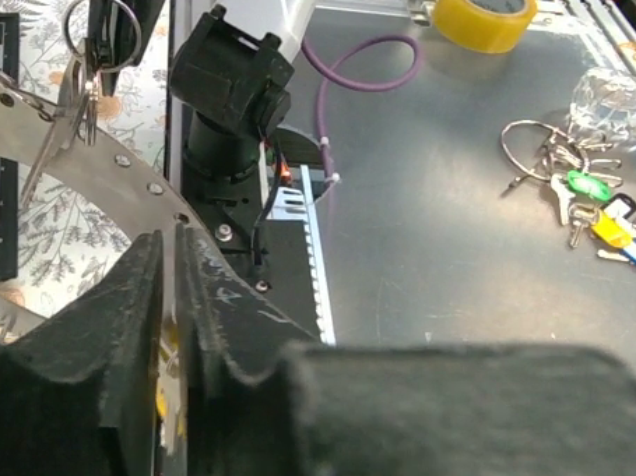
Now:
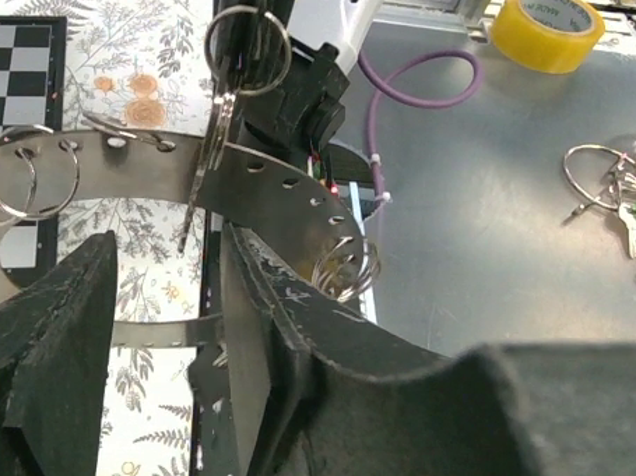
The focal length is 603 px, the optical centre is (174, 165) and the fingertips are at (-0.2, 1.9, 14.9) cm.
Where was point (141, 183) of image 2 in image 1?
[85, 174]
